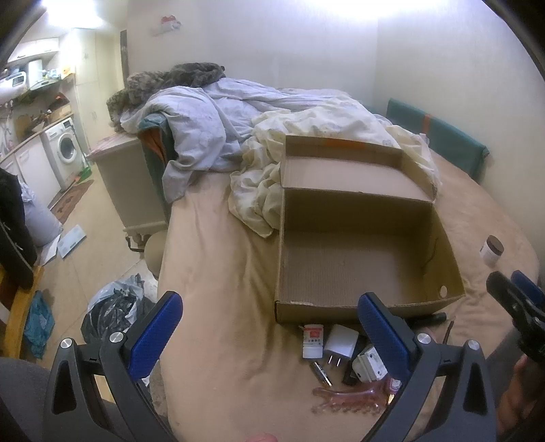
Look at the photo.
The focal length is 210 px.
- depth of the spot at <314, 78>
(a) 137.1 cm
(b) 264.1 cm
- (a) 137.1 cm
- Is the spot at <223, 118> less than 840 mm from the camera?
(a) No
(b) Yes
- (b) Yes
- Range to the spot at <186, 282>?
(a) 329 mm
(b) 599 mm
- (a) 329 mm
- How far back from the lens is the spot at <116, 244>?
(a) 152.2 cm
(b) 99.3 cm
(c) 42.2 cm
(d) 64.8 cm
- (b) 99.3 cm
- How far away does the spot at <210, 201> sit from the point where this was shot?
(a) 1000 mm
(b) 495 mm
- (b) 495 mm
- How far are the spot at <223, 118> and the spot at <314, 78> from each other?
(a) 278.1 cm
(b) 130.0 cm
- (b) 130.0 cm
